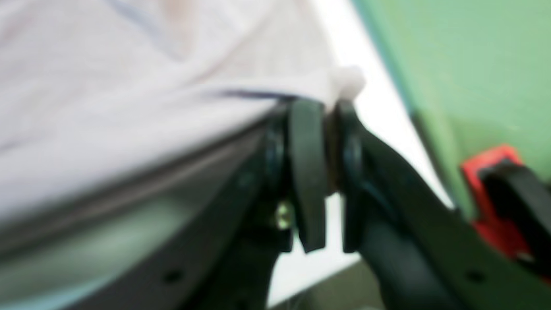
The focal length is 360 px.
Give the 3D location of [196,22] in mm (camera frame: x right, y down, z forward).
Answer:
(-36, -63, 178)

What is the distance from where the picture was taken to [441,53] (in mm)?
184

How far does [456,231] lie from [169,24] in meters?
0.161

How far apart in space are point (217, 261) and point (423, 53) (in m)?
0.165

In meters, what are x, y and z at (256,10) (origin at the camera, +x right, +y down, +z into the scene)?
(-0.009, -0.071, 0.181)

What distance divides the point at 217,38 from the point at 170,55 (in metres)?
0.023

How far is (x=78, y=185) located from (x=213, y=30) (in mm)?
90

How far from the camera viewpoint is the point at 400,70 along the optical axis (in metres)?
0.182

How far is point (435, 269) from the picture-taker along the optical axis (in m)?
0.057

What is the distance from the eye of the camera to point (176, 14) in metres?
0.179

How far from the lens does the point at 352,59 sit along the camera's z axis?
0.187m

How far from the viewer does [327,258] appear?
177 mm

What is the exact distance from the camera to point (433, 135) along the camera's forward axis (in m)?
0.178

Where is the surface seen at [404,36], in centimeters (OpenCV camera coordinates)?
(6.9, -6.3, 18.4)

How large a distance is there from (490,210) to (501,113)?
0.054 metres

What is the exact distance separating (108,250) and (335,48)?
144 mm

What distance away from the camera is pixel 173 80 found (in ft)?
0.571

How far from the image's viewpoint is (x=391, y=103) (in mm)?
184
